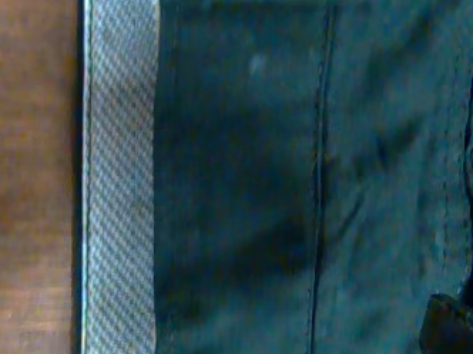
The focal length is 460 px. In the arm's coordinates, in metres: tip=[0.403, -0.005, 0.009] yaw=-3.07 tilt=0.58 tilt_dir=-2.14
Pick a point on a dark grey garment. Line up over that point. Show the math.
Dark grey garment: at (408, 81)
Spot straight below the gripper: (160, 288)
Offset right in the picture ≈ 0.087 m
Offset up in the picture ≈ 0.060 m
Picture right, in the arm's axes = (cos(yaw), sin(yaw)) = (cos(-3.07), sin(-3.07)) = (-0.997, -0.072)
Picture up, in the arm's axes = (-sin(yaw), cos(yaw)) = (0.072, -0.997)
Move = offset right × picture right + offset up × picture up = 0.087 × (-0.997, -0.072) + 0.060 × (0.072, -0.997) = (-0.082, -0.066) m
Target = tip + move = (0.403, -0.005) + (-0.082, -0.066) = (0.321, -0.071) m
Length of the move = √((-0.082)² + (-0.066)²) = 0.105 m
Lined up before the move (within 0.02 m)? 0.105 ≥ 0.02, so no
